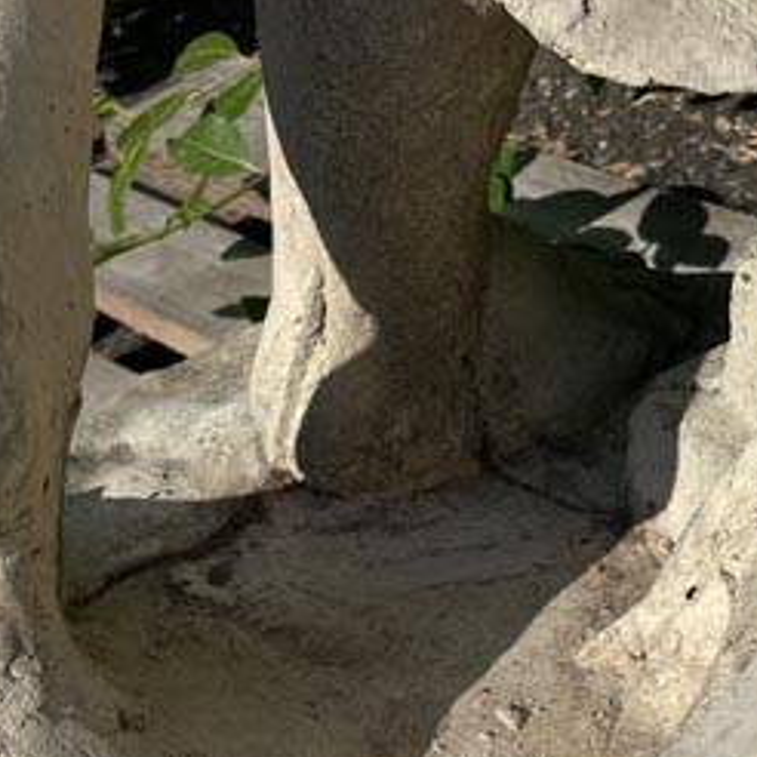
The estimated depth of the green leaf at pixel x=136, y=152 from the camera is 4.9 feet.
